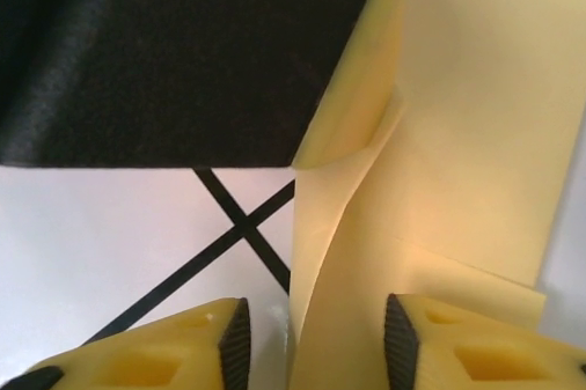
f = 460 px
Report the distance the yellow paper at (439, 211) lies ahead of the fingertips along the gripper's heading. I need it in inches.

1.1in

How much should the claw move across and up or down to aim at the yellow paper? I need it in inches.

right 1.2in and up 0.4in

